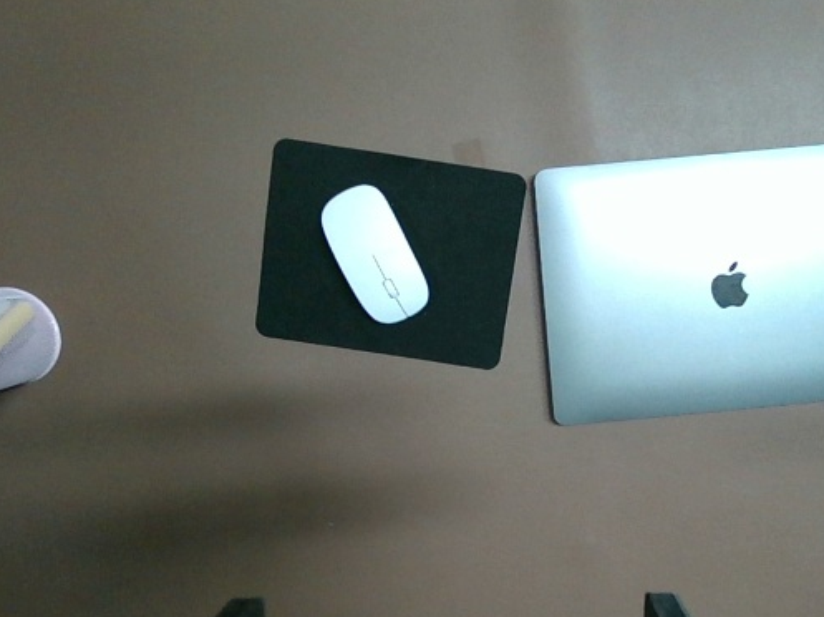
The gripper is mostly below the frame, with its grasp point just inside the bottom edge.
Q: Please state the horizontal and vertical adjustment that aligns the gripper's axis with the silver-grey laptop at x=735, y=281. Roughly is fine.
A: Right: 20 cm, up: 10 cm
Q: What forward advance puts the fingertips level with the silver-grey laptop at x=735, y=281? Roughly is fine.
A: Roughly 37 cm
